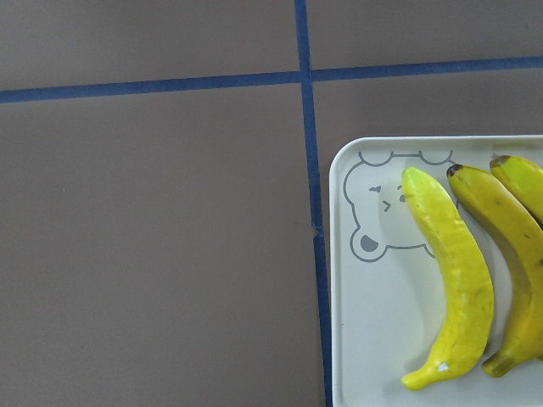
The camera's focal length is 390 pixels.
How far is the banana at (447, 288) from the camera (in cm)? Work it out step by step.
True size ≈ 15.9 cm
Edge pixels: (447, 379), (448, 194)
Size in the image = √((448 - 447)² + (379 - 194)²) = 185 px
Depth = focal length · true size / size in the image = 390 · 15.9 / 185 = 33.5 cm
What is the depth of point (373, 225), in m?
0.356
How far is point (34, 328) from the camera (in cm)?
34.1
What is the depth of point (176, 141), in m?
0.339
